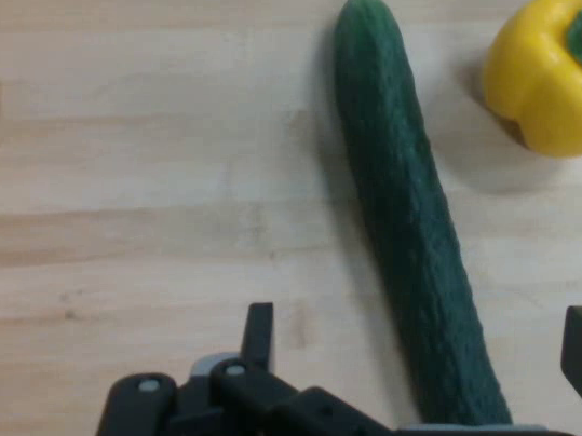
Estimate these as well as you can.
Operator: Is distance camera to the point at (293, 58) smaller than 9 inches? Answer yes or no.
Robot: No.
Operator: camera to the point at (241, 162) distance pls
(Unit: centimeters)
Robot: 32.7 centimeters.
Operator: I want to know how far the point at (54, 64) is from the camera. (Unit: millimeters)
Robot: Close to 333 millimeters.
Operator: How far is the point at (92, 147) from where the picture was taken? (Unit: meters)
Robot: 0.323 meters, roughly.
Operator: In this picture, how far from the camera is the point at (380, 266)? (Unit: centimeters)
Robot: 31.8 centimeters from the camera.
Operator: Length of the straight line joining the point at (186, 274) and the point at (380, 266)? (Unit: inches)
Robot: Estimated: 3.7 inches.
